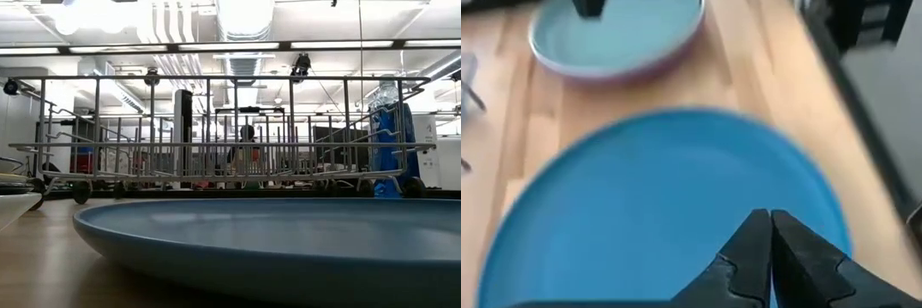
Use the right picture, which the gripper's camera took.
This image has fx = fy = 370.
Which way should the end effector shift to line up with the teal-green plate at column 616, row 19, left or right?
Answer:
Left, judging by the image.
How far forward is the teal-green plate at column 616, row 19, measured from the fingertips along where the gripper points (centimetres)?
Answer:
36.2 cm or so.
